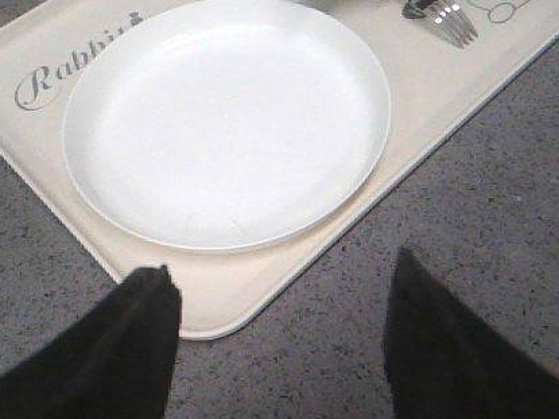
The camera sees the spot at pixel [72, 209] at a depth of 35.8cm.
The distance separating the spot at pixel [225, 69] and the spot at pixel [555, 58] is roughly 20.1cm.
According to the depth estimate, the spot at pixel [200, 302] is 32.5cm from the camera.
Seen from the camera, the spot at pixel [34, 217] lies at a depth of 36.3cm.
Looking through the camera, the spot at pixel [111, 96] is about 39.2cm away.
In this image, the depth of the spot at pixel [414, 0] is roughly 42.6cm.
